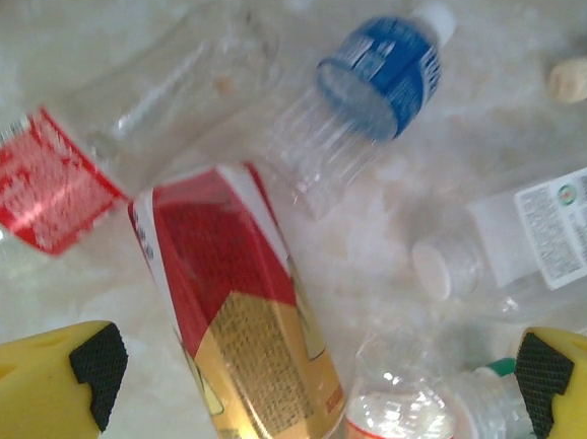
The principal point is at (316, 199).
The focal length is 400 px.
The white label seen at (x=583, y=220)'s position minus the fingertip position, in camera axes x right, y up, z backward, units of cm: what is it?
(16.2, 2.1, -14.8)
